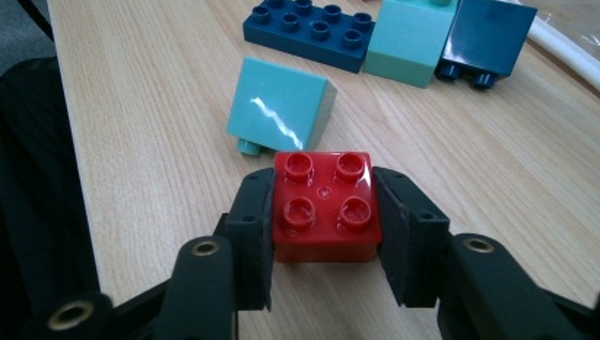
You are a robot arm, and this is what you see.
The estimated depth of pixel (343, 47) from the camera is 15.3 cm.
From where the picture was taken, pixel (213, 40) is about 16.9 cm away.
The estimated distance from the pale teal brick at (281, 108) to pixel (213, 40) is 8.4 cm.
Of the pale teal brick at (281, 108) and the wooden bench at (156, 133), the shallower in depth is the pale teal brick.
Measured from the camera, pixel (297, 223) is 7.8 cm away.
